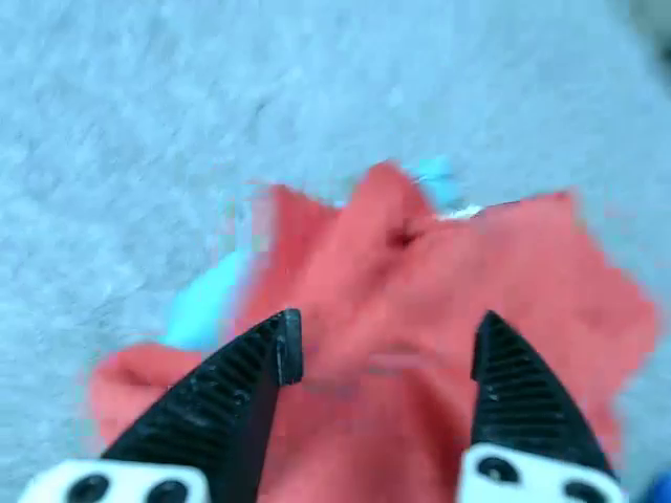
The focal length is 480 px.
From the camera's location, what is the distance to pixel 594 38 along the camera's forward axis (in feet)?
0.871

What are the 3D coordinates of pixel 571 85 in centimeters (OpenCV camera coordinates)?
(13.7, -8.8, 26.4)

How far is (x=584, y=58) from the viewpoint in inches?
10.46

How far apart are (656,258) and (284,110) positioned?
0.717ft

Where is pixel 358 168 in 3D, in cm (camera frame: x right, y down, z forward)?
(1.8, -4.0, 24.6)

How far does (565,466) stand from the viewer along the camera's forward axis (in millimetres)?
73

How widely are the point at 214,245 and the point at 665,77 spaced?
26.9cm

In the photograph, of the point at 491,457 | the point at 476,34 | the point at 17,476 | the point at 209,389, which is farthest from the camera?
the point at 476,34

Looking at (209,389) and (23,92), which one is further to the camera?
(23,92)

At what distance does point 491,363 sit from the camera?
102 millimetres

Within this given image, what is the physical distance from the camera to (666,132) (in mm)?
271

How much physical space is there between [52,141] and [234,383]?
183 millimetres

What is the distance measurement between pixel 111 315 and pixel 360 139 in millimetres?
149

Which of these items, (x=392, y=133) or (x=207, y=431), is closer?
(x=207, y=431)

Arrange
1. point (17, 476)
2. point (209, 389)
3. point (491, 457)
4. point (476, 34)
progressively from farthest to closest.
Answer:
point (476, 34), point (17, 476), point (209, 389), point (491, 457)

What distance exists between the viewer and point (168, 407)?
3.62 inches

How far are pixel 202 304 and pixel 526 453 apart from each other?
0.171m

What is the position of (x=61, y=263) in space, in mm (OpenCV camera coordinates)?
(-121, 8, 223)

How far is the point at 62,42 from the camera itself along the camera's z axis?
9.05 inches

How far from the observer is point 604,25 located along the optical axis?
10.51 inches

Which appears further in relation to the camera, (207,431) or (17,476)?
(17,476)

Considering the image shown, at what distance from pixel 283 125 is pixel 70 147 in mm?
101

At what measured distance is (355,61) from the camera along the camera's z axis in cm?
25.0
